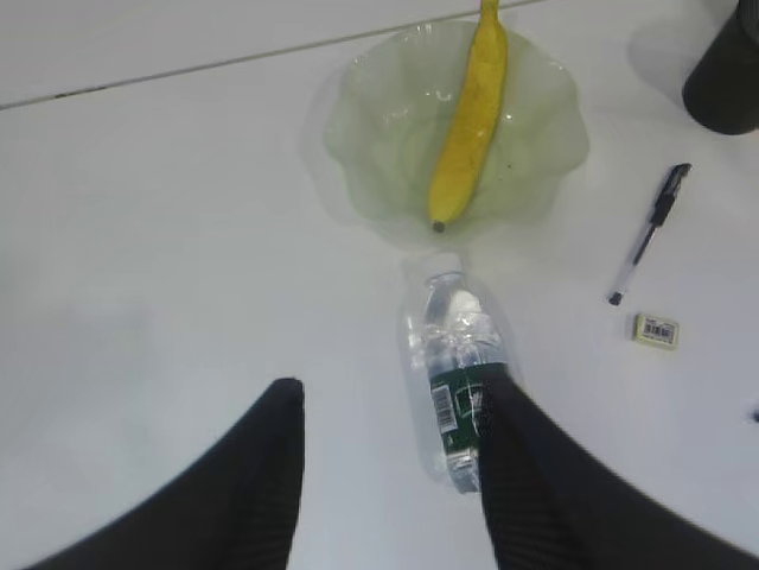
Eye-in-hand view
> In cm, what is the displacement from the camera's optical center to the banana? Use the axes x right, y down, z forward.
(7.5, -12.7, 51.2)
